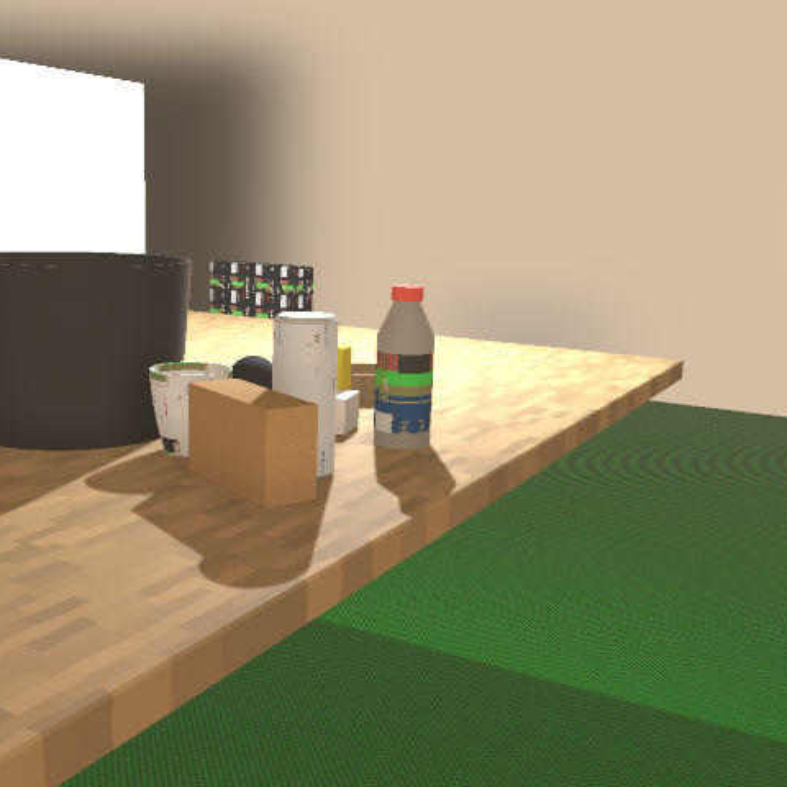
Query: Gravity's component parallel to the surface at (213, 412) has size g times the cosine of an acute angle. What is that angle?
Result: 0°.
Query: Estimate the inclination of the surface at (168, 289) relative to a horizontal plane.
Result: 86°.
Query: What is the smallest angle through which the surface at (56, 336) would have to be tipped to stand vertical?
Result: 4°.
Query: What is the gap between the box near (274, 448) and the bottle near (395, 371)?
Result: 14.8 centimeters.
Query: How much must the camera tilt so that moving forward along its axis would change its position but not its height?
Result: 11°.
